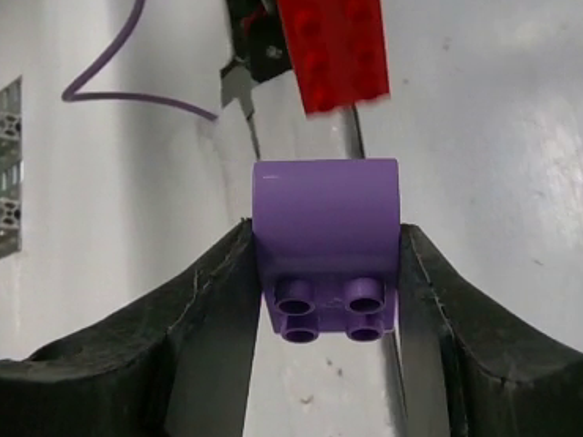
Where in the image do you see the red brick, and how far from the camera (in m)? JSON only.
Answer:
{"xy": [331, 10], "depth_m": 0.184}

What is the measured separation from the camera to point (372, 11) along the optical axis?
185mm

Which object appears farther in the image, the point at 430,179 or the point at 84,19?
the point at 84,19

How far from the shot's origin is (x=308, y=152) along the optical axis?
0.497 m

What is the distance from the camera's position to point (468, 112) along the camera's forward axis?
1.333ft

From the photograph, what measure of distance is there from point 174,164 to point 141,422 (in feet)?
1.865

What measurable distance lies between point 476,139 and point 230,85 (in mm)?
264

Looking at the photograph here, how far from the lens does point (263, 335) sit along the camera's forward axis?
1.683 feet

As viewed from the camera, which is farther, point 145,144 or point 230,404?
point 145,144

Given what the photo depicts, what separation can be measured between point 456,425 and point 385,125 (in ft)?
1.326

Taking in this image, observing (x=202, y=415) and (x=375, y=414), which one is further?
(x=375, y=414)

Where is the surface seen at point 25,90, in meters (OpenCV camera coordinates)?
(-0.356, -0.173, 0.855)

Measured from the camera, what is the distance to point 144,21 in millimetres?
689

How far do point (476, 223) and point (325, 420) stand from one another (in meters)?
0.182

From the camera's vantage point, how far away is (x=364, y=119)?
18.36 inches

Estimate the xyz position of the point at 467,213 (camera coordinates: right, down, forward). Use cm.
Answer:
(11.6, -0.3, 40.2)

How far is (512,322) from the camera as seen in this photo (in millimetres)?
86

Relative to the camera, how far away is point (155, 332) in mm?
86
